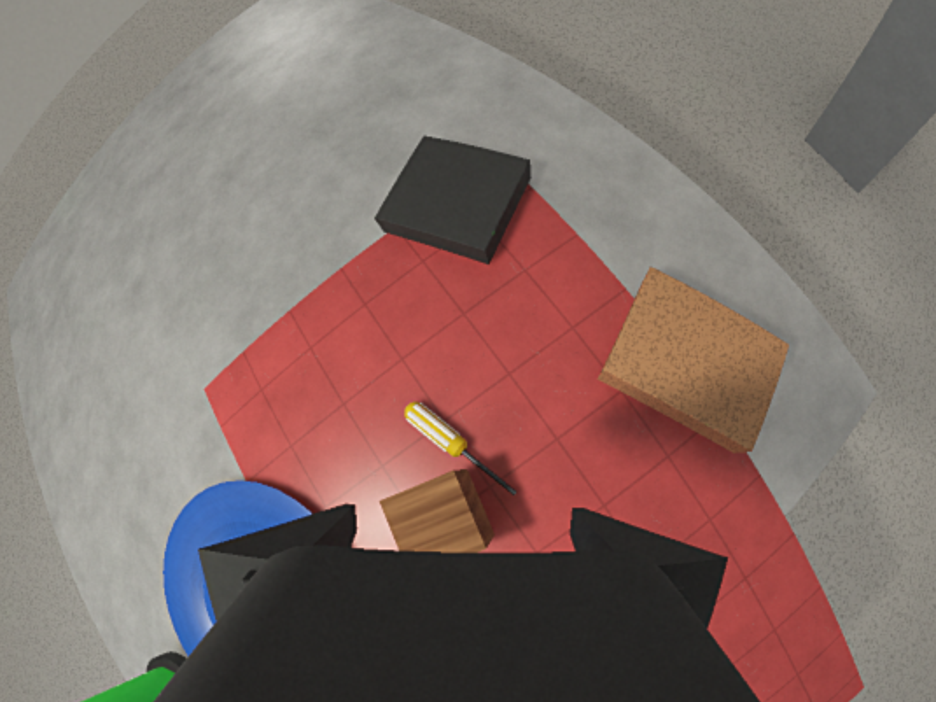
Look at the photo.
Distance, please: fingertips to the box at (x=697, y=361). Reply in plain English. roughly 20.7 cm
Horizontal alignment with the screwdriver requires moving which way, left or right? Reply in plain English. Looks like left.
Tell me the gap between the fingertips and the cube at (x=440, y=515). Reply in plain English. About 11.5 cm.
